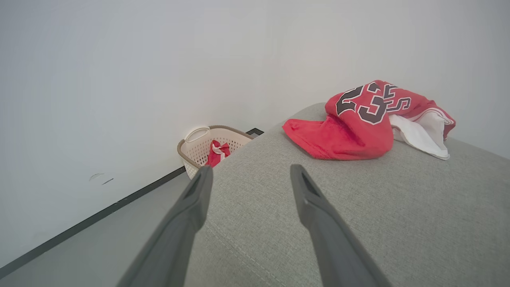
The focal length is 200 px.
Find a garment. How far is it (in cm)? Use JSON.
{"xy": [353, 136], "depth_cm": 32.4}
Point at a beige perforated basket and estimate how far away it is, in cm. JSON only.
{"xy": [193, 148], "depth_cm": 76.7}
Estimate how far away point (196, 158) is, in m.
0.789
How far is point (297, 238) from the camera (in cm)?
22.2
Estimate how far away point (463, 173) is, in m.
0.298
